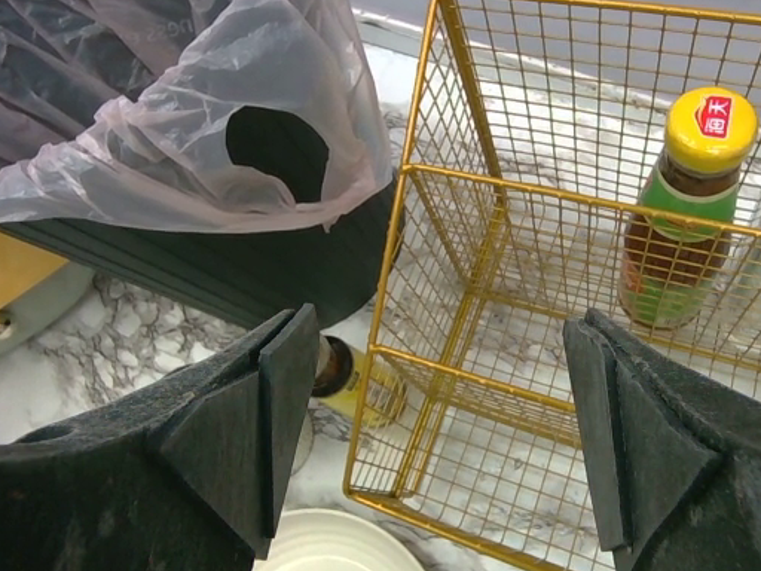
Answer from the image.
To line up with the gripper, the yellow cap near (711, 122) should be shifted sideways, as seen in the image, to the left.
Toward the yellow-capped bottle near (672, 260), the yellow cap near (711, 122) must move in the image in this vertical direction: down.
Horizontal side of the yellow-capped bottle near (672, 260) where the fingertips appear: left
